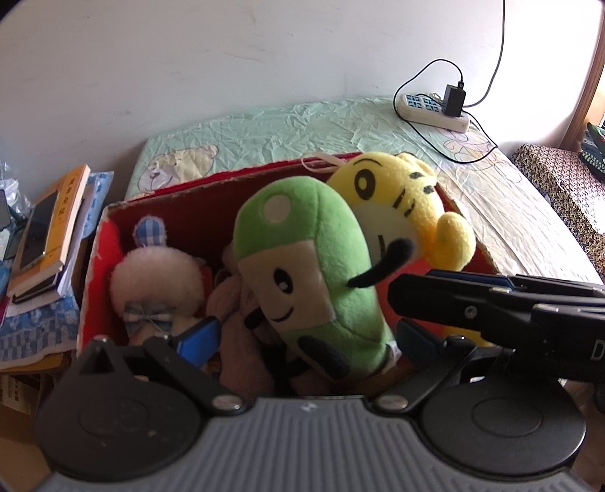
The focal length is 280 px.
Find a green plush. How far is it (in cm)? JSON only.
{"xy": [299, 243], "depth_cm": 13.4}
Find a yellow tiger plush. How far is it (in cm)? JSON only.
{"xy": [389, 192], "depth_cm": 17.1}
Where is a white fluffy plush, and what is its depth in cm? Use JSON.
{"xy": [152, 274], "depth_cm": 17.7}
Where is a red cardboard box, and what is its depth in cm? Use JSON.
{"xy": [198, 212], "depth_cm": 23.0}
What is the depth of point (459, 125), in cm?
52.1
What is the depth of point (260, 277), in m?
0.146
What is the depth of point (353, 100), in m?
0.597
